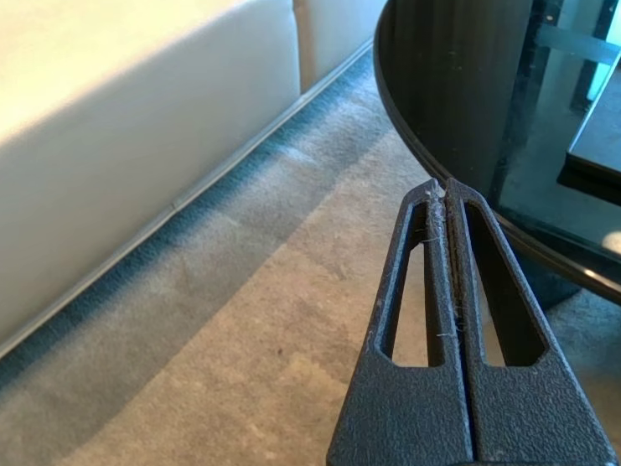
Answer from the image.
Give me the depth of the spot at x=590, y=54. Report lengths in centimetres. 67.3 cm
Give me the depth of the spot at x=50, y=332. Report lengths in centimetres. 99.7 cm
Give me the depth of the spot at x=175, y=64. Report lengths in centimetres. 83.7 cm
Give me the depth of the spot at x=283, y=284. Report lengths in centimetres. 101.8 cm
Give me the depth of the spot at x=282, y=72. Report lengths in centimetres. 108.0 cm
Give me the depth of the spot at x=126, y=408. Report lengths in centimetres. 88.5 cm
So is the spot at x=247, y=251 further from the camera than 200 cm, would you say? no
